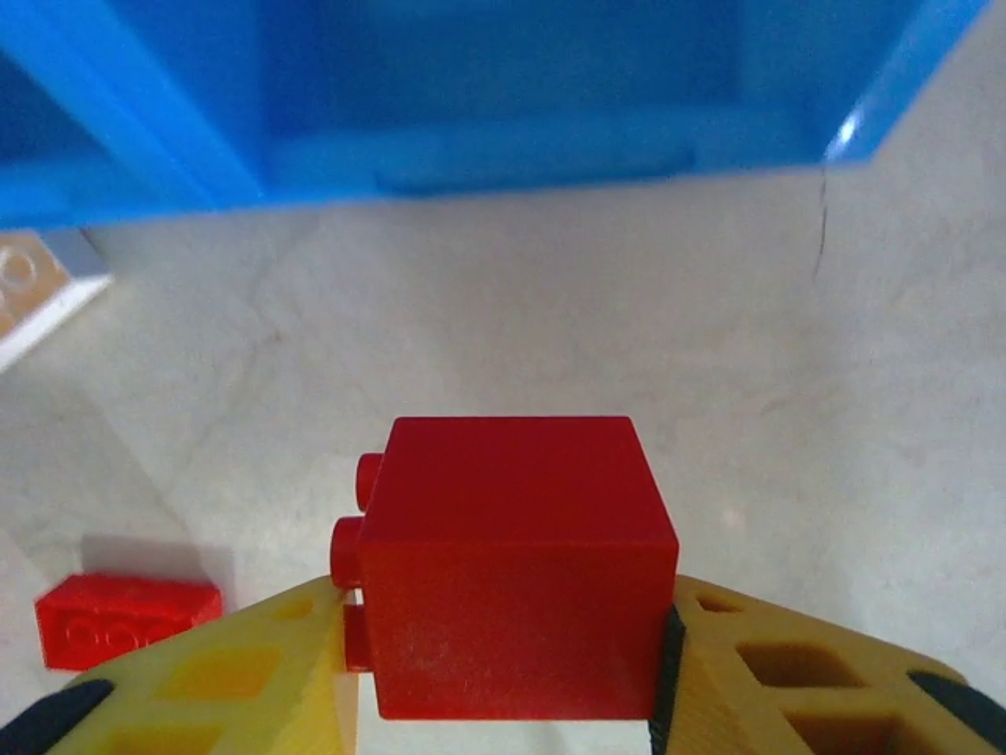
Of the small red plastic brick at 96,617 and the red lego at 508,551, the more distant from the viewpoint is the small red plastic brick.
